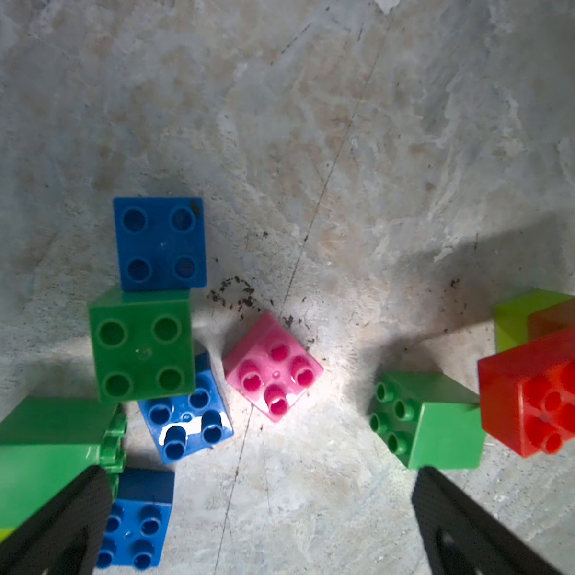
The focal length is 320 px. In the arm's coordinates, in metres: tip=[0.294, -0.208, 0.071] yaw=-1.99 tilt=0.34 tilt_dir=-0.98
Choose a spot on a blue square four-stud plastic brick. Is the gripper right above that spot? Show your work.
Blue square four-stud plastic brick: at (159, 224)
Where the gripper would land: (241, 399)
Offset right in the image ~ -0.030 m
Offset up in the image ~ 0.069 m
Image right, in the arm's axes = (cos(yaw), sin(yaw)) = (cos(-1.99), sin(-1.99)) = (-0.407, -0.913)
Image up, in the arm's axes = (-sin(yaw), cos(yaw)) = (0.913, -0.407)
Move = offset right * image right + offset up * image up = -0.030 * (-0.407, -0.913) + 0.069 * (0.913, -0.407) = (0.075, -0.001) m
Target = tip + move = (0.294, -0.208) + (0.075, -0.001) = (0.369, -0.209) m
Distance to move = sqrt(0.075**2 + (-0.001)**2) = 0.075 m
Lined up (within 0.02 m)? 0.075 >= 0.02, so no
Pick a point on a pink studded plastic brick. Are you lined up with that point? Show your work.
Pink studded plastic brick: at (271, 370)
Where the gripper would land: (241, 399)
Offset right in the image ~ 0.014 m
Offset up in the image ~ 0.011 m
Image right, in the arm's axes = (cos(yaw), sin(yaw)) = (cos(-1.99), sin(-1.99)) = (-0.407, -0.913)
Image up, in the arm's axes = (-sin(yaw), cos(yaw)) = (0.913, -0.407)
Move = offset right * image right + offset up * image up = 0.014 * (-0.407, -0.913) + 0.011 * (0.913, -0.407) = (0.004, -0.017) m
Target = tip + move = (0.294, -0.208) + (0.004, -0.017) = (0.298, -0.225) m
Distance to move = sqrt(0.004**2 + (-0.017)**2) = 0.017 m
Lined up (within 0.02 m)? 0.017 < 0.02, so yes
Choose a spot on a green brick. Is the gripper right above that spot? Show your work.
Green brick: at (425, 420)
Where the gripper would land: (241, 399)
Offset right in the image ~ 0.082 m
Offset up in the image ~ -0.013 m
Image right, in the arm's axes = (cos(yaw), sin(yaw)) = (cos(-1.99), sin(-1.99)) = (-0.407, -0.913)
Image up, in the arm's axes = (-sin(yaw), cos(yaw)) = (0.913, -0.407)
Move = offset right * image right + offset up * image up = 0.082 * (-0.407, -0.913) + (-0.013) * (0.913, -0.407) = (-0.045, -0.070) m
Target = tip + move = (0.294, -0.208) + (-0.045, -0.070) = (0.249, -0.278) m
Distance to move = sqrt((-0.045)**2 + (-0.070)**2) = 0.083 m
Lined up (within 0.02 m)? 0.083 >= 0.02, so no
